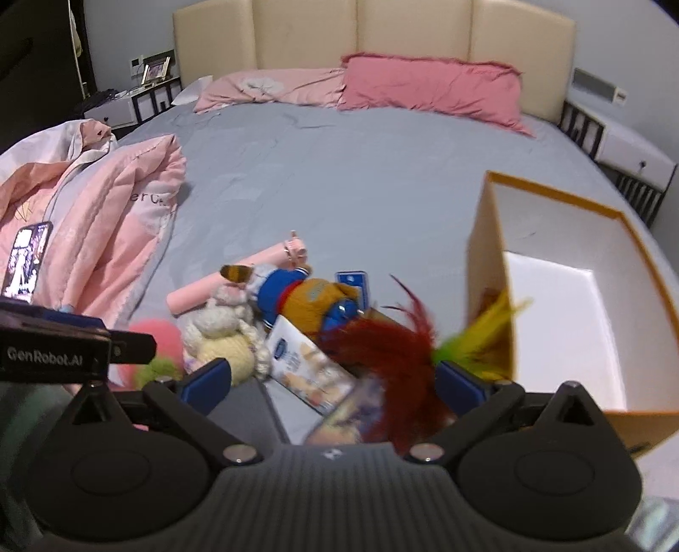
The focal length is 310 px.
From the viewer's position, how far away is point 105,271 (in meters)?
0.364

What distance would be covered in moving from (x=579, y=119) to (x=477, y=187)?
3.115 feet

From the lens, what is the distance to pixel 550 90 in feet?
3.047

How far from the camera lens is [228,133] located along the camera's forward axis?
809mm

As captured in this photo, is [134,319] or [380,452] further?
[134,319]

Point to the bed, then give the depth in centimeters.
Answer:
[360, 178], 57.7 centimeters

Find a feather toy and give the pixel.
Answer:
[394, 357]

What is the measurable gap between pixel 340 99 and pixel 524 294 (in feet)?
3.036

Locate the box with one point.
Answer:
(552,305)

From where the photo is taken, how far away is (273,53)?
1.117 meters

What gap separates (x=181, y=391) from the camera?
0.284 feet

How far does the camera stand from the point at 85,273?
1.060 ft

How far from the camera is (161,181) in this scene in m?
0.481

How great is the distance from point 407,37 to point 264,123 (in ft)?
2.398

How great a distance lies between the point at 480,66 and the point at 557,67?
0.377 m

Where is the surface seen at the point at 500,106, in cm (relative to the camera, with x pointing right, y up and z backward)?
(57.8, 62.8, -87.0)

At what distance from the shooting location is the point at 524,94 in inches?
39.03

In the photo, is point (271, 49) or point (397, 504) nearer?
point (397, 504)

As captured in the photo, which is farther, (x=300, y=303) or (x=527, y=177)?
(x=527, y=177)

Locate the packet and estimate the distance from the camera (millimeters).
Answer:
(310,370), 272 millimeters

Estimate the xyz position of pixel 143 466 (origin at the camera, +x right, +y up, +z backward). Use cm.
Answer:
(-3.7, -3.4, -4.6)
